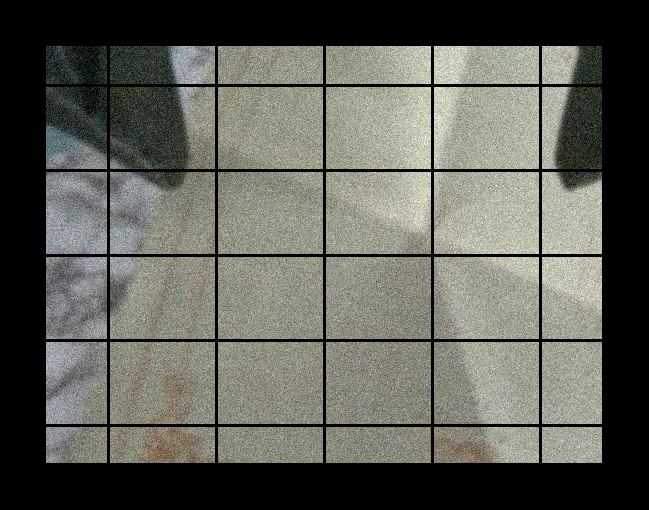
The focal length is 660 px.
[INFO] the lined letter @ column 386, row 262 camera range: 0.176 m
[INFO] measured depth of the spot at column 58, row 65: 0.084 m
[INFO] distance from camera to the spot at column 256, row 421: 0.136 m
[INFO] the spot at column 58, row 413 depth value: 0.514 m
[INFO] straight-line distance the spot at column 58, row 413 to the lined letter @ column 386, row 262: 0.421 m
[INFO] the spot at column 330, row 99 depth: 0.182 m
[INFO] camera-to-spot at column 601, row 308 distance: 0.213 m
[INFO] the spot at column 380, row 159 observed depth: 0.186 m
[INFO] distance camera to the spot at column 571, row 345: 0.194 m
